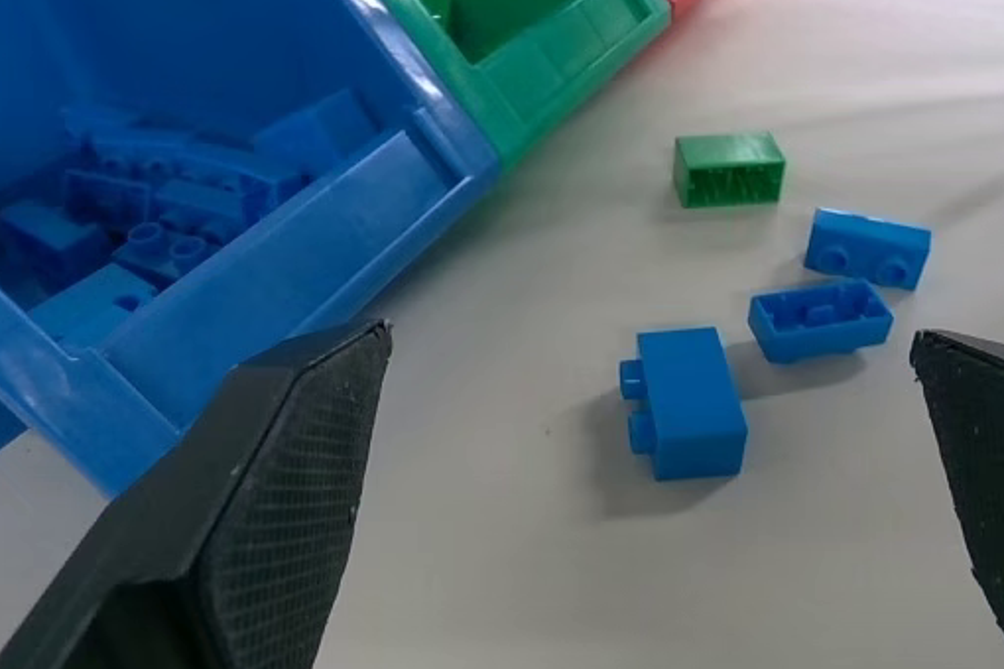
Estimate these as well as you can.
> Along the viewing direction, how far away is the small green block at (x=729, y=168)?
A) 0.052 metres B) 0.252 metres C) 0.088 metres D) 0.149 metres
B
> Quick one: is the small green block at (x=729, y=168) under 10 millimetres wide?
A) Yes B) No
B
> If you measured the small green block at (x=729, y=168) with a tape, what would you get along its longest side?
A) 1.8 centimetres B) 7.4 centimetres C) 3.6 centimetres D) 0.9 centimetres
C
